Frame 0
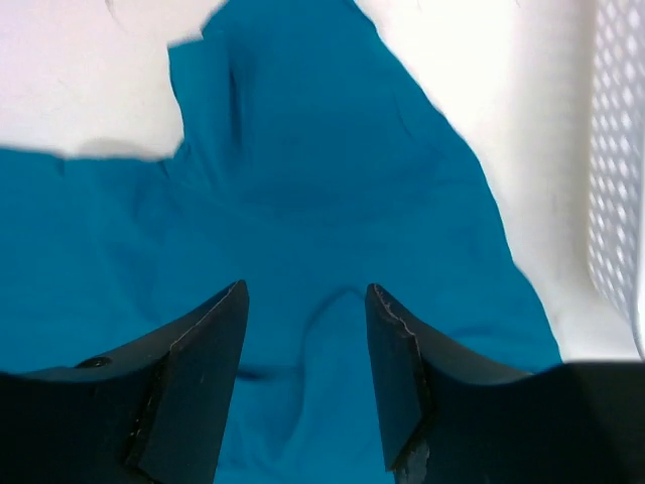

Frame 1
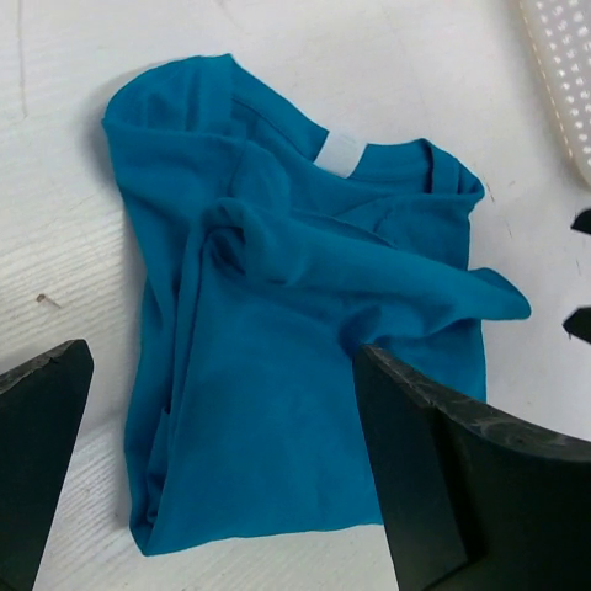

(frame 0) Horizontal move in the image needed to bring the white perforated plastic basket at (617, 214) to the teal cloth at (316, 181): left.
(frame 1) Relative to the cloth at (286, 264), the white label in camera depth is farther.
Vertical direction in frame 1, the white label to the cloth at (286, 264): down.
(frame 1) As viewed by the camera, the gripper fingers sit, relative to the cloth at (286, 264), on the left.
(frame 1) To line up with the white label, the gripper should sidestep right.
